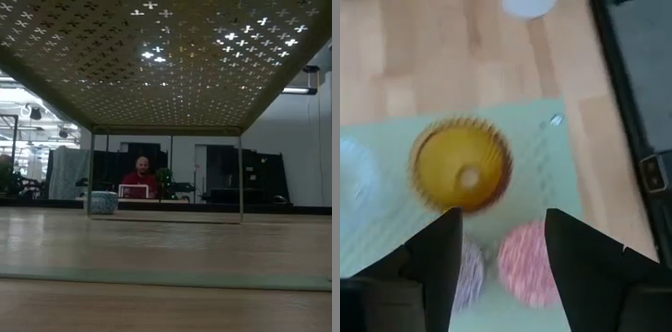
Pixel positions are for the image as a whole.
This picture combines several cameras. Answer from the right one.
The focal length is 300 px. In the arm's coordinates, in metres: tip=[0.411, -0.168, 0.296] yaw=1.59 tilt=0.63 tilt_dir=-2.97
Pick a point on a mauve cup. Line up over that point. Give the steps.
Mauve cup: pixel (471, 271)
Where the gripper would land: (507, 238)
Offset right in the picture ≈ -0.027 m
Offset up in the picture ≈ -0.025 m
Picture right, in the arm's axes = (cos(yaw), sin(yaw)) = (cos(1.59), sin(1.59)) = (-0.019, 1.000)
Picture up, in the arm's axes = (-sin(yaw), cos(yaw)) = (-1.000, -0.019)
Move = offset right × picture right + offset up × picture up = -0.027 × (-0.019, 1.000) + (-0.025) × (-1.000, -0.019) = (0.026, -0.027) m
Goal = tip + move = (0.411, -0.168) + (0.026, -0.027) = (0.437, -0.195) m
Length of the move = √(0.026² + (-0.027)²) = 0.037 m
Lined up before the move (within 0.02 m)? 0.037 ≥ 0.02, so no
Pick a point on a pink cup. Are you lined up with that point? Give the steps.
Pink cup: pixel (533, 264)
Where the gripper would land: (507, 238)
Offset right in the picture ≈ 0.019 m
Offset up in the picture ≈ -0.019 m
Picture right, in the arm's axes = (cos(yaw), sin(yaw)) = (cos(1.59), sin(1.59)) = (-0.019, 1.000)
Picture up, in the arm's axes = (-sin(yaw), cos(yaw)) = (-1.000, -0.019)
Move = offset right × picture right + offset up × picture up = 0.019 × (-0.019, 1.000) + (-0.019) × (-1.000, -0.019) = (0.019, 0.019) m
Goal = tip + move = (0.411, -0.168) + (0.019, 0.019) = (0.430, -0.149) m
Length of the move = √(0.019² + 0.019²) = 0.027 m
Lined up (within 0.02 m)? 0.027 ≥ 0.02, so no
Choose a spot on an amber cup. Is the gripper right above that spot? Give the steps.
Amber cup: pixel (460, 166)
Where the gripper would land: (507, 238)
Offset right in the picture ≈ -0.028 m
Offset up in the picture ≈ 0.043 m
Picture right, in the arm's axes = (cos(yaw), sin(yaw)) = (cos(1.59), sin(1.59)) = (-0.019, 1.000)
Picture up, in the arm's axes = (-sin(yaw), cos(yaw)) = (-1.000, -0.019)
Move = offset right × picture right + offset up × picture up = -0.028 × (-0.019, 1.000) + 0.043 × (-1.000, -0.019) = (-0.042, -0.029) m
Goal = tip + move = (0.411, -0.168) + (-0.042, -0.029) = (0.369, -0.197) m
Length of the move = √((-0.042)² + (-0.029)²) = 0.051 m
Lined up (within 0.02 m)? 0.051 ≥ 0.02, so no
